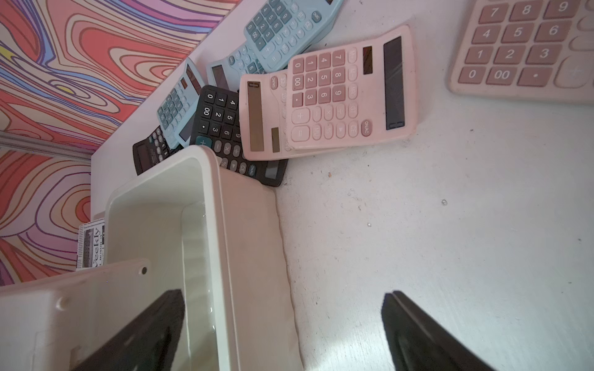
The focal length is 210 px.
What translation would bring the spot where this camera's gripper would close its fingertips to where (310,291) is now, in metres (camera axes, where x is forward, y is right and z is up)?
(0.183, 0.030, -0.082)

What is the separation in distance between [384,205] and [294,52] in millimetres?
235

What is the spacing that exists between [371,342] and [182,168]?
28.0cm

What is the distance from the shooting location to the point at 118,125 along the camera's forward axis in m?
0.686

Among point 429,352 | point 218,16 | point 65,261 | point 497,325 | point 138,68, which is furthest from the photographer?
point 65,261

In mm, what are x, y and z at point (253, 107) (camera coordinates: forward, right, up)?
(299, -48, 104)

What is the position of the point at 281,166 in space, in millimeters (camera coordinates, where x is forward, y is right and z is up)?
(315, -9, 26)

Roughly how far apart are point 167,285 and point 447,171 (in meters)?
0.404

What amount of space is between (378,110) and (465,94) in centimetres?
8.4

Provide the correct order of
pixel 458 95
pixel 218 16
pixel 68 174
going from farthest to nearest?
pixel 68 174
pixel 218 16
pixel 458 95

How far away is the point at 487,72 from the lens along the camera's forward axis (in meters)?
0.201

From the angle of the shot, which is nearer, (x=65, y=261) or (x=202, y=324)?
(x=202, y=324)

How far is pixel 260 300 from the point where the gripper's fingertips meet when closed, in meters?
0.144

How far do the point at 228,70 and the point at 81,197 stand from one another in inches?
28.46

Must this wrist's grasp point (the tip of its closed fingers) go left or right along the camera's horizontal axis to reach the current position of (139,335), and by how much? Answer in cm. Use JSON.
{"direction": "left", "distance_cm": 5.2}

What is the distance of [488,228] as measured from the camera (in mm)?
197

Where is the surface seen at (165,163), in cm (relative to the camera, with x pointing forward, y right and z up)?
(23.0, -13.4, 2.2)

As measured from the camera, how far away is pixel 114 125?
2.218ft

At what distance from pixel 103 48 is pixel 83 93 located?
16.5 centimetres

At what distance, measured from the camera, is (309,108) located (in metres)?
0.263

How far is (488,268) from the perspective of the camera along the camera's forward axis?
0.636 feet

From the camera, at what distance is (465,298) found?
20.0cm

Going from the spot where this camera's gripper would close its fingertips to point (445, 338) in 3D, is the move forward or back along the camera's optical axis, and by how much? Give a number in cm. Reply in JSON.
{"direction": "back", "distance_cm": 3.4}

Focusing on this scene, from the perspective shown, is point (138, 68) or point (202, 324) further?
point (138, 68)

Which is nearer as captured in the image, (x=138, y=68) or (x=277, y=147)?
(x=277, y=147)

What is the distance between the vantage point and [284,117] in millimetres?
290

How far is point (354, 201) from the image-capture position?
263mm
